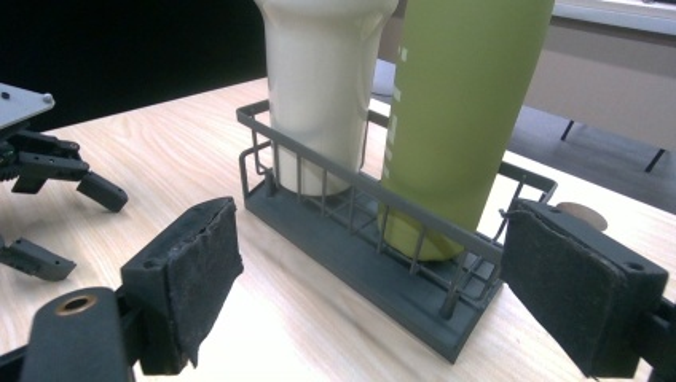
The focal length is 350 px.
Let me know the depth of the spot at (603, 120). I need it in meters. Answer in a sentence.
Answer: As far as I can tell, the spot at (603, 120) is 1.339 meters from the camera.
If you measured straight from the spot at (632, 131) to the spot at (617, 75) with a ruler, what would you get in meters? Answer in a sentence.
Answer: The vector from the spot at (632, 131) to the spot at (617, 75) has a length of 0.222 meters.
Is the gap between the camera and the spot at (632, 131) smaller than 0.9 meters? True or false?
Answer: false
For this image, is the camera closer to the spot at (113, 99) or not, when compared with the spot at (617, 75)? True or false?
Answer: true
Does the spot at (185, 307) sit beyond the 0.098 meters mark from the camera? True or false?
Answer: false
